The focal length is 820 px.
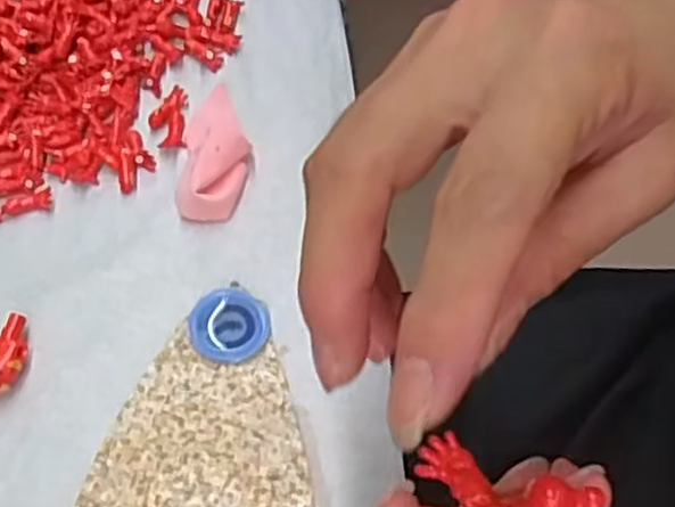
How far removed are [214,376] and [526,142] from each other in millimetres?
181

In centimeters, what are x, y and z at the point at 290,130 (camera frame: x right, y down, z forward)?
(-2.1, -5.4, 36.0)

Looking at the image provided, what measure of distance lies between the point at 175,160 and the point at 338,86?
0.08m

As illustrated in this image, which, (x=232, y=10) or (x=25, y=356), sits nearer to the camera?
(x=25, y=356)

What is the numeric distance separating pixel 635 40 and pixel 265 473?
182mm

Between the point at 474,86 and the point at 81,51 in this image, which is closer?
the point at 474,86

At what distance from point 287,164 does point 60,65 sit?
118 mm

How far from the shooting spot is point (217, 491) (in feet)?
0.90

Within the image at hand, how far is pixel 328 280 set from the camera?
0.527 ft

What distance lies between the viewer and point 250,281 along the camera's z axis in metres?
0.32

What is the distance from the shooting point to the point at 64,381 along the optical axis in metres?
0.30

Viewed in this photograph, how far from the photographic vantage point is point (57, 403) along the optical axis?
29.7 cm

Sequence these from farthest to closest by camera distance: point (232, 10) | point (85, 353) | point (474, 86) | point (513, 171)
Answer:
point (232, 10), point (85, 353), point (474, 86), point (513, 171)

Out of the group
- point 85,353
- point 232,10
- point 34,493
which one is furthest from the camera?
point 232,10

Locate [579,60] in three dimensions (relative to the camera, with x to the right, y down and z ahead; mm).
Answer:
(43, -35, 155)

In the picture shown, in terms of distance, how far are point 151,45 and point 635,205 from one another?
0.27 metres

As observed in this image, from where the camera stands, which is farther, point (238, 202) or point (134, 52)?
point (134, 52)

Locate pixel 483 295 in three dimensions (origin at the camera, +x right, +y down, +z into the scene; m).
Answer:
(0.024, 0.007, 0.142)

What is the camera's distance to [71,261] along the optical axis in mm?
325

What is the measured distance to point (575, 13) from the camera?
0.16 metres

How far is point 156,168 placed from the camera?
1.156ft

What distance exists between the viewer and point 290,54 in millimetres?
387

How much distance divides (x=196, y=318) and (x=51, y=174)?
10.3cm
